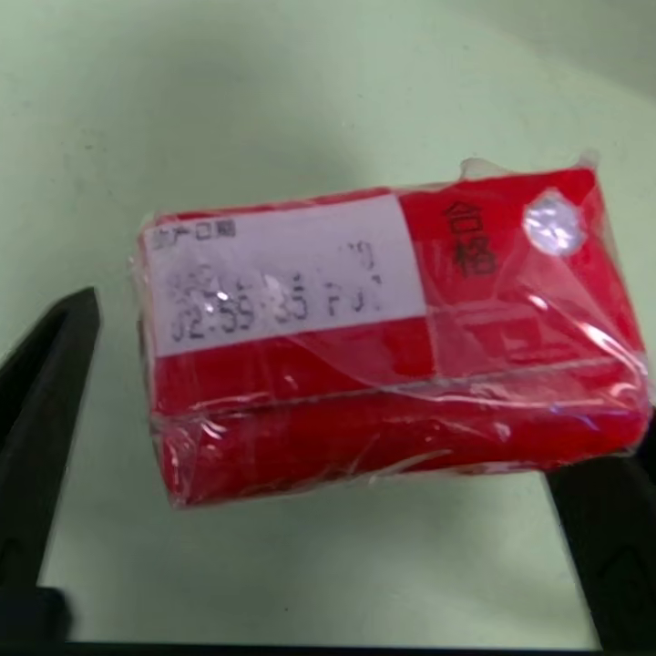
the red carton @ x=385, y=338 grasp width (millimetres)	28
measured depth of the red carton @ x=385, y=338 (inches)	2.1
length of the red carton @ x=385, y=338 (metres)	0.046
